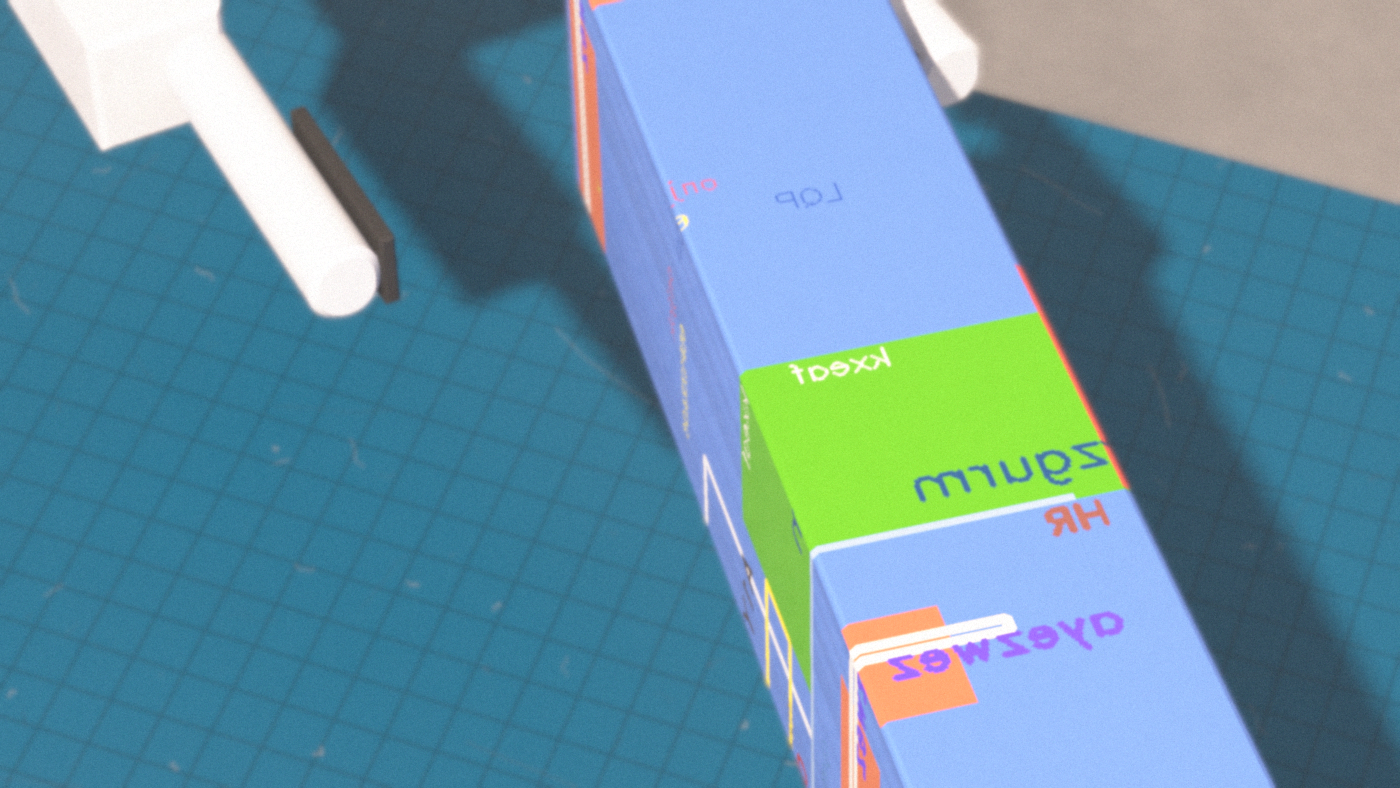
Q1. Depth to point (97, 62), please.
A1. 572mm

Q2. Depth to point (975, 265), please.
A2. 512mm

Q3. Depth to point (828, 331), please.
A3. 504mm

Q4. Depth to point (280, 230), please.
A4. 551mm

